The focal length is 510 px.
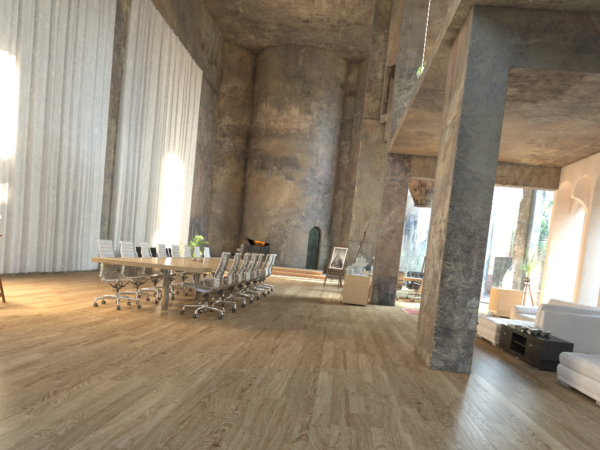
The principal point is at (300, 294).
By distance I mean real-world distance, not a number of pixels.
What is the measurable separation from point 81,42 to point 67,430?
41.9 feet

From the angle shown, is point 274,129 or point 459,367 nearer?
point 459,367

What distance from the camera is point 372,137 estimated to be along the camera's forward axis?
1978 centimetres

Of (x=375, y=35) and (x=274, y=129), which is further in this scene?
(x=274, y=129)

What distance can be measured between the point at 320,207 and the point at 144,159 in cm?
1179

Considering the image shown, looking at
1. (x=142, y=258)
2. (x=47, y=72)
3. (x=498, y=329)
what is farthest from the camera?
(x=47, y=72)

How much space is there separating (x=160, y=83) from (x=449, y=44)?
558 inches

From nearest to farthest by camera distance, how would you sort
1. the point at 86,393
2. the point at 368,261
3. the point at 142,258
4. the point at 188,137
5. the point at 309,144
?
the point at 86,393, the point at 142,258, the point at 188,137, the point at 309,144, the point at 368,261

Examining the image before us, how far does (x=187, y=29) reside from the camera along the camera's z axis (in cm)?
2072

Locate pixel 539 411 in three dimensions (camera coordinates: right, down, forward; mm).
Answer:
(2008, 979, 4310)

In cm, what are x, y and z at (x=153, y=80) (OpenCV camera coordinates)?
(-496, -723, 1740)

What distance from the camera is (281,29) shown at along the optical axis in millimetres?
24424

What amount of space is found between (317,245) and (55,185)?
55.4 ft

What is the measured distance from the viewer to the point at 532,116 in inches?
349

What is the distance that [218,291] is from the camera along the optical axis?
8804 mm

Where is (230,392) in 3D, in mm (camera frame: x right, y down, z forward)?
(-535, 752, 3964)

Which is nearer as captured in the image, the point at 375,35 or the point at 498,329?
the point at 498,329

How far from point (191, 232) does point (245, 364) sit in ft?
66.1

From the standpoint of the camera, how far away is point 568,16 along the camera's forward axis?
528cm

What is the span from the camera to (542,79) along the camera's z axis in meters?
5.63

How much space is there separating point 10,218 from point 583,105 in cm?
1048

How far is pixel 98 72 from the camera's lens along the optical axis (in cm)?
1372

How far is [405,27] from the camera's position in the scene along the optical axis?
41.8 feet
